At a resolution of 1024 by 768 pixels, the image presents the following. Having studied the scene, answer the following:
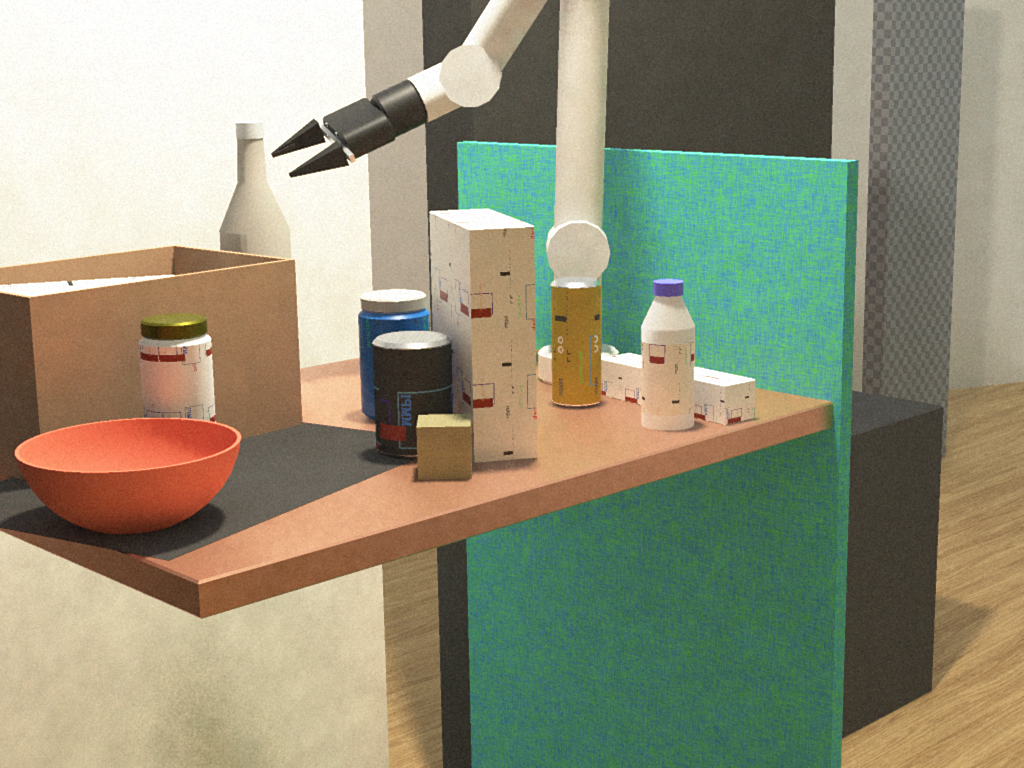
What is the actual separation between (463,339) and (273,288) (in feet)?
0.738

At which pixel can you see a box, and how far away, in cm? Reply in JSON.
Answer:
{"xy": [488, 326], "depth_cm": 145.2}

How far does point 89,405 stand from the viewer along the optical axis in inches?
56.87

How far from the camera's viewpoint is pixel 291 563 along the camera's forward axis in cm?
122.0

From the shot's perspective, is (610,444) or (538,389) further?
(538,389)

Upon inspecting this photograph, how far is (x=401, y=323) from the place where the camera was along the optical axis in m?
1.616

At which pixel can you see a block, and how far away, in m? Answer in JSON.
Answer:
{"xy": [444, 446], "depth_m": 1.418}

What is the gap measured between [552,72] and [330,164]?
74.4 cm

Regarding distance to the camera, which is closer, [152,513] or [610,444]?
[152,513]

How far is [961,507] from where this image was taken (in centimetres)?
431.9

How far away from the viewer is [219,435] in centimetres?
136.0

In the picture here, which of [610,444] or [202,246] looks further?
[202,246]

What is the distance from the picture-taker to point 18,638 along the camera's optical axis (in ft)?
6.413

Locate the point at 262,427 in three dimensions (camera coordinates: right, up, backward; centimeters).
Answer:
(-25.0, -4.4, -159.8)

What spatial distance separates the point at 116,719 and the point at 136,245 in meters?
0.614

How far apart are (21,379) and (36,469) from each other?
205 mm

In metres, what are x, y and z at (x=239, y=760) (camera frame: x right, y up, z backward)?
(-0.378, -0.523, -2.219)

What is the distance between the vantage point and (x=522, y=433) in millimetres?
1481

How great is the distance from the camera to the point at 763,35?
2762 millimetres
